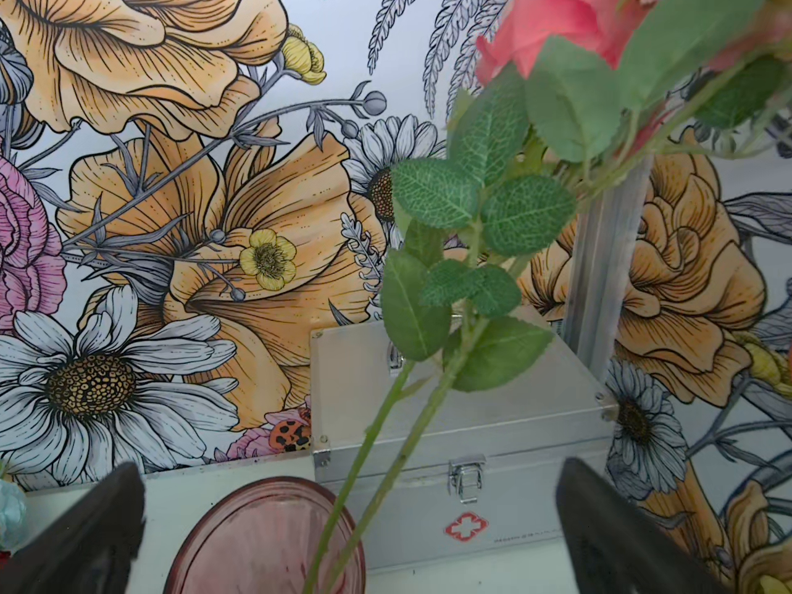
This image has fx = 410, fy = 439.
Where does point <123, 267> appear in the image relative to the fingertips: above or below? above
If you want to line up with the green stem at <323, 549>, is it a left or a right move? left
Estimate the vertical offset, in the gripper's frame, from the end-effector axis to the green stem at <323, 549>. down 0.137m
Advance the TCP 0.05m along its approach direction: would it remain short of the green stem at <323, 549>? yes
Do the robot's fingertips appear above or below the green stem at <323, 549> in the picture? above
